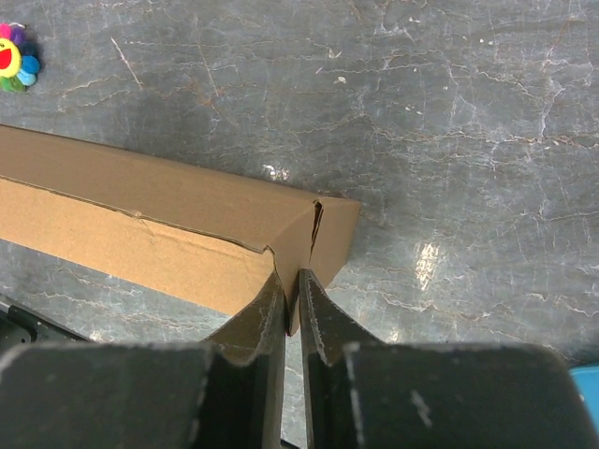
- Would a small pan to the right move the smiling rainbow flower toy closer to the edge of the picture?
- yes
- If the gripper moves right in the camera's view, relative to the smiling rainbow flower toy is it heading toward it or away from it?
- away from it
